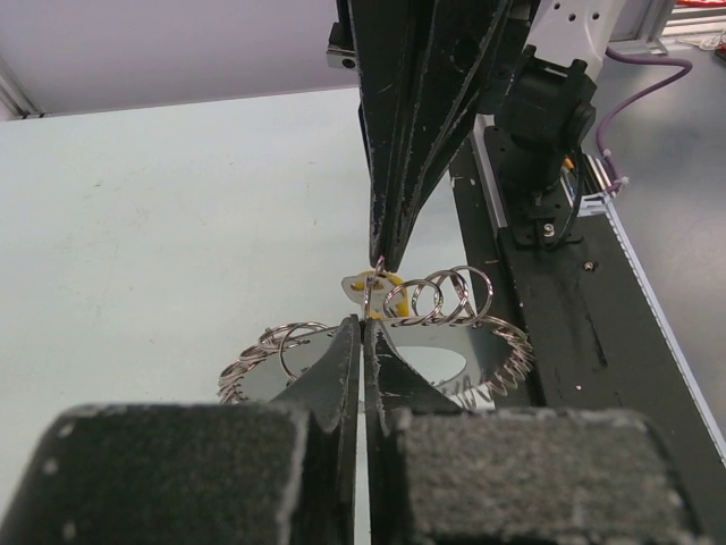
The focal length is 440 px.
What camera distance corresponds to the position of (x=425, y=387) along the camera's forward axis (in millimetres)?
88

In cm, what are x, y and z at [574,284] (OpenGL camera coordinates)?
(20.4, -0.8, -43.5)

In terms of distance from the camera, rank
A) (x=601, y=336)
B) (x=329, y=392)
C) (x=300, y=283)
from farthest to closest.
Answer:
(x=300, y=283) > (x=601, y=336) > (x=329, y=392)

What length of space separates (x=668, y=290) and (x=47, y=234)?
27.60 inches

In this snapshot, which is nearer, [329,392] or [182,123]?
[329,392]

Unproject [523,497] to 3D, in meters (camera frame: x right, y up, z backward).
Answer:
(0.011, -0.015, -0.031)

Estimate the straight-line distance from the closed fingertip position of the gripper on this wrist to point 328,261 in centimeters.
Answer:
33.9

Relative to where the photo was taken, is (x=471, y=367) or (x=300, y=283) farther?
(x=300, y=283)

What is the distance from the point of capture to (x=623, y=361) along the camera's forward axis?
385 millimetres

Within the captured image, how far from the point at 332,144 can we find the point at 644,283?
0.405 meters

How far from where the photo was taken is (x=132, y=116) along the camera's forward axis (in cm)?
67.6

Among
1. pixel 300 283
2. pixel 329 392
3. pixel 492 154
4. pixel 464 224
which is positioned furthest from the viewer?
pixel 492 154

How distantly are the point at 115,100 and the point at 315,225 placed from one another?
49.5 centimetres

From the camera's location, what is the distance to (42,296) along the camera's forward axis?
487 mm

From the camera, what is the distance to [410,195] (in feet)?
0.530

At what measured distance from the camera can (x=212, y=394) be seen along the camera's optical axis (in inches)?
16.00

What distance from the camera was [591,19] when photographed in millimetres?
372

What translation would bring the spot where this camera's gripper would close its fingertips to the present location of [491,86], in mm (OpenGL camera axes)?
(54, 97, -36)

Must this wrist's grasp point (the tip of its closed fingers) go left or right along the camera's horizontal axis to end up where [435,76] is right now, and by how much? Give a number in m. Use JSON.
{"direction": "right", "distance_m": 0.024}

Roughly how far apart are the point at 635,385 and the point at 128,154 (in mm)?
672

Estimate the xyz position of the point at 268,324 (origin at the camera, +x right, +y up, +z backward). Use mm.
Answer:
(-99, -48, -445)

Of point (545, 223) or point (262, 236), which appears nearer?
point (545, 223)

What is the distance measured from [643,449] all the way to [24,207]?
0.724 metres

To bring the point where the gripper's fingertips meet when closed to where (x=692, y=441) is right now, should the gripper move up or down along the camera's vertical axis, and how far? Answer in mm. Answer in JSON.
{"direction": "down", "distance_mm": 112}

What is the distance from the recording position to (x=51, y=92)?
2.391 feet

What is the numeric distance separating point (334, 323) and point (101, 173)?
0.415 m

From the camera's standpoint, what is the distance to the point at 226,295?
0.470 metres
